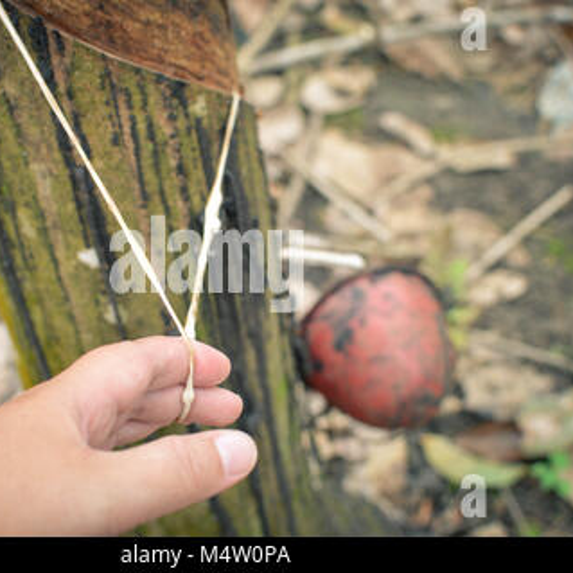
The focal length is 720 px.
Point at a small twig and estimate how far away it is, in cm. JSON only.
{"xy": [299, 178], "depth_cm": 42.7}
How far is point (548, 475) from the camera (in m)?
0.319
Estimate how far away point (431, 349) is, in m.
0.239
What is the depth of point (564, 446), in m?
0.319
